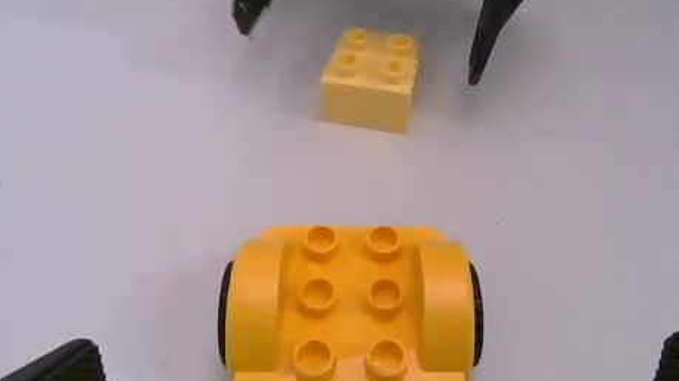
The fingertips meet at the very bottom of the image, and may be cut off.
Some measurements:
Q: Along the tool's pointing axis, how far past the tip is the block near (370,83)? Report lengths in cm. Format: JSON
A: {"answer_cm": 12.4}
